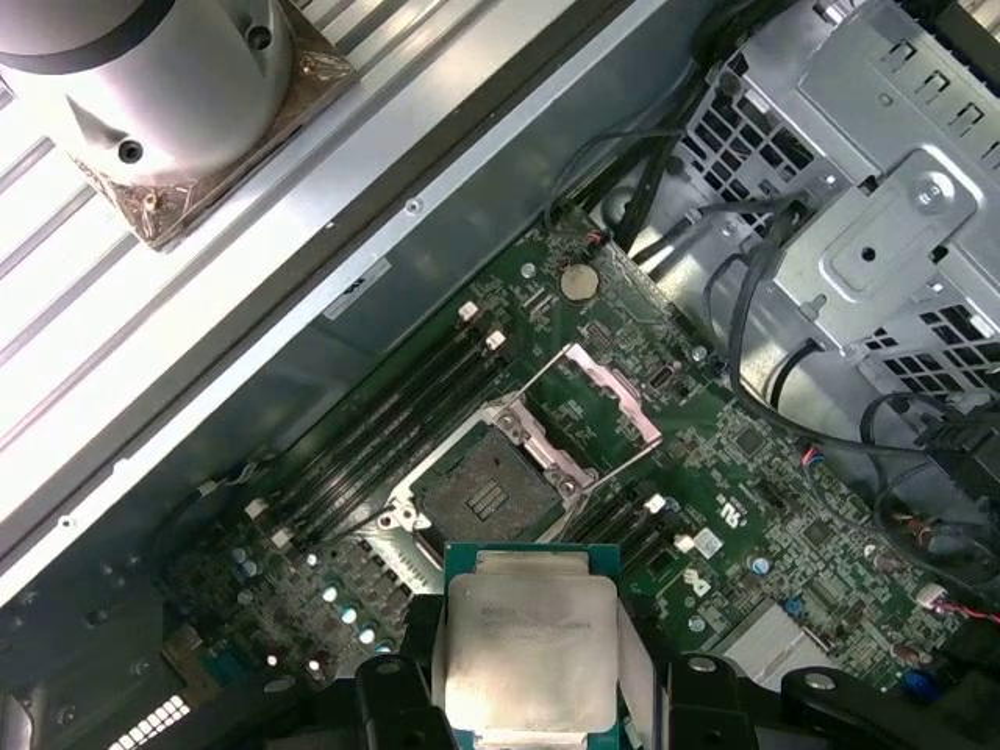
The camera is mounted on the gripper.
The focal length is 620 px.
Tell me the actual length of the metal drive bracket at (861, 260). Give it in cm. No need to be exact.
8

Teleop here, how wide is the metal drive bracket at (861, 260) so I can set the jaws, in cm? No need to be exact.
5

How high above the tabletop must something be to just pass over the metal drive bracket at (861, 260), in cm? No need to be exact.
10

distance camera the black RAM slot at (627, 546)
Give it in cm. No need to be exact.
32

